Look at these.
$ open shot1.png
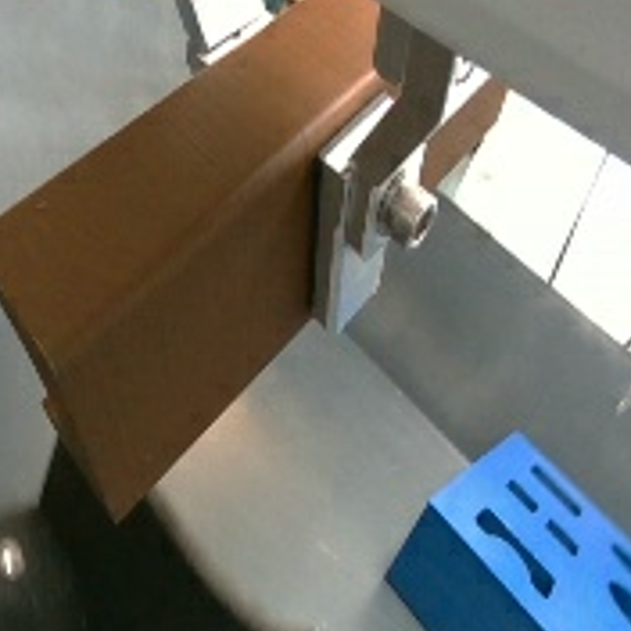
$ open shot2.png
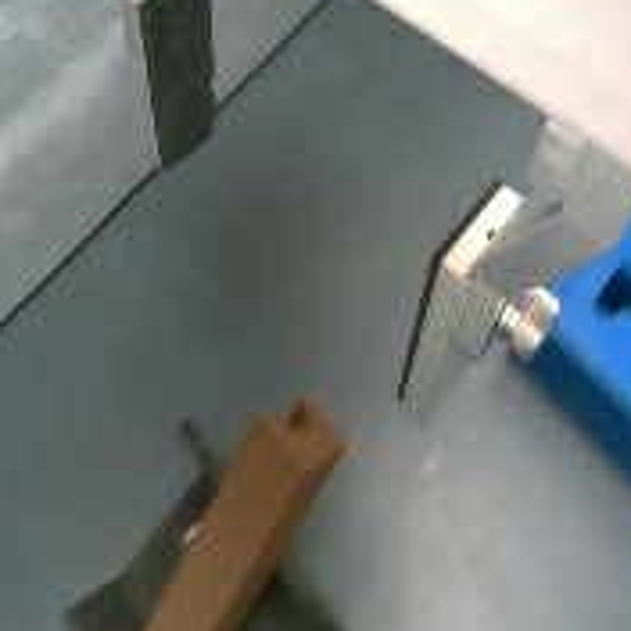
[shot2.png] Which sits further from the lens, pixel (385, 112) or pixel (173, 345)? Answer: pixel (385, 112)
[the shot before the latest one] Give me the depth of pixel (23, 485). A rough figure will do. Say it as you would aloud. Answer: nine inches
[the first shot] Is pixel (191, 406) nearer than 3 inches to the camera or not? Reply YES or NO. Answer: NO
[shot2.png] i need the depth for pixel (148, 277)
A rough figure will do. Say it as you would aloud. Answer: sixteen inches
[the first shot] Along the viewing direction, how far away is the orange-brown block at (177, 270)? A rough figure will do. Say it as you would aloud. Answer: four inches
